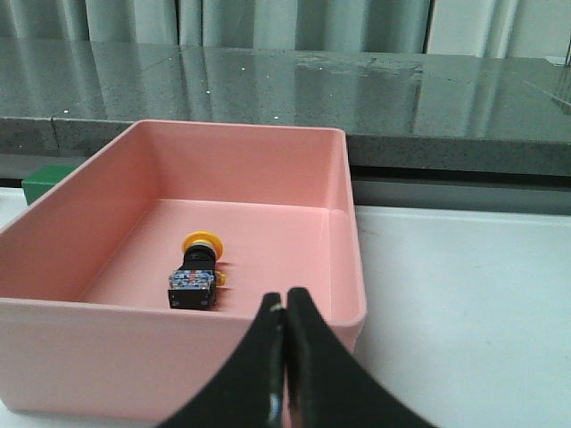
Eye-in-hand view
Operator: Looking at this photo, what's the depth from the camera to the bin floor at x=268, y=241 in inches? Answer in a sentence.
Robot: It's roughly 18.3in from the lens.
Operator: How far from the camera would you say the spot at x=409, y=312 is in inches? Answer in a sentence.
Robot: That's 14.9in.
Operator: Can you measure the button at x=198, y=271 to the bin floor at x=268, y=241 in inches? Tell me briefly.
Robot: ~4.5in
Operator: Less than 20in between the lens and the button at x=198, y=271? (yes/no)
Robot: yes
